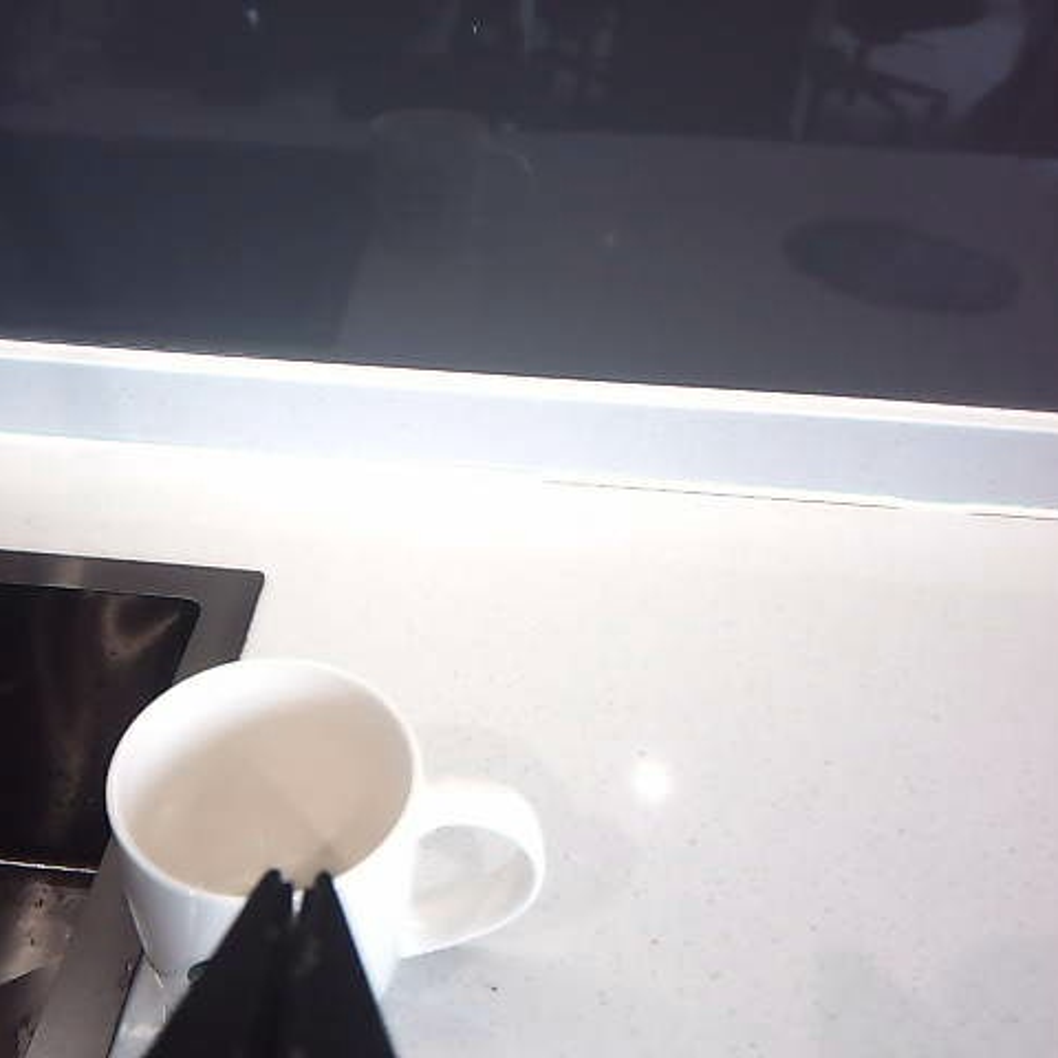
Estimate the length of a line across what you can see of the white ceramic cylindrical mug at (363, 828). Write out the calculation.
True span: about 12.1 cm
Edge pixels: (109, 807), (540, 843)
Span in the image = sqrt((540 - 109)^2 + (843 - 807)^2) = 433 px
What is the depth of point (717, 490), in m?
0.555
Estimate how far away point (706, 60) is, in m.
0.454
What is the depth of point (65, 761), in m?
0.390
